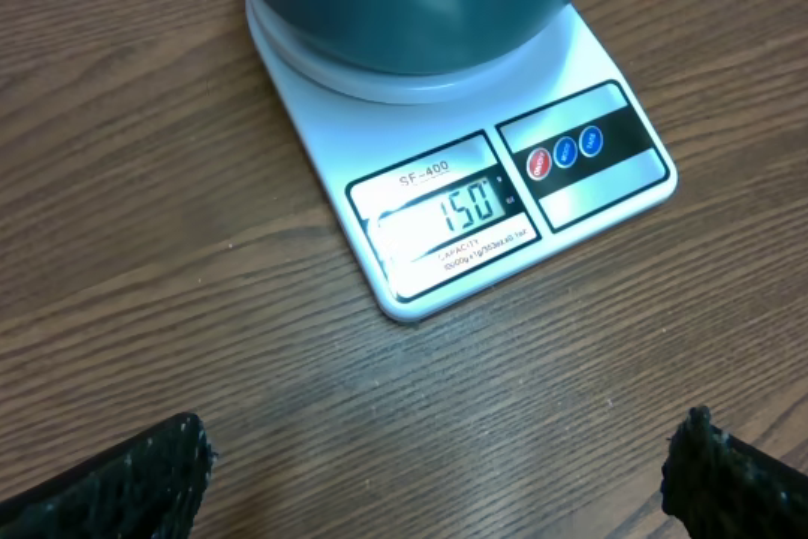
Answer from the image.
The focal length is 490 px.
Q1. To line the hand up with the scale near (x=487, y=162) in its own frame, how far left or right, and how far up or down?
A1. To center the scale near (x=487, y=162) on the tool axis, the gripper moves 0.018 metres right and 0.021 metres up.

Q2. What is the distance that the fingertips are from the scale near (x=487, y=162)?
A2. The gap between the jaw tips and the scale near (x=487, y=162) is about 0.145 metres.

